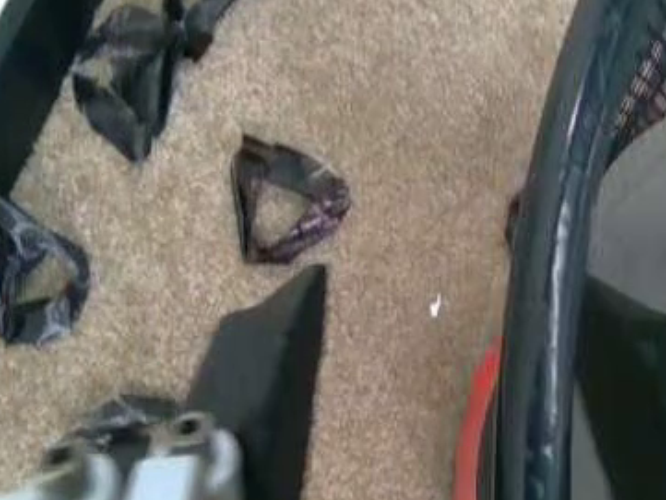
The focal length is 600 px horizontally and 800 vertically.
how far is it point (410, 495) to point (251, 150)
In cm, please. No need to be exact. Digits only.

17

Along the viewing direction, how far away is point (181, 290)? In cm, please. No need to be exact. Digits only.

34

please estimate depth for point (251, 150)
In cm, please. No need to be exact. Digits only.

36

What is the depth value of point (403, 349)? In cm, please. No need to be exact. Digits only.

33

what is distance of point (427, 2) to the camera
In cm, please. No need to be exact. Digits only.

38

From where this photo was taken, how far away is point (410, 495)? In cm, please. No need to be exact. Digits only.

31

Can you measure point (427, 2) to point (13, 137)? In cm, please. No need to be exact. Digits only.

24

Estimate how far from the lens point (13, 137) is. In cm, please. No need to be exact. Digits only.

35

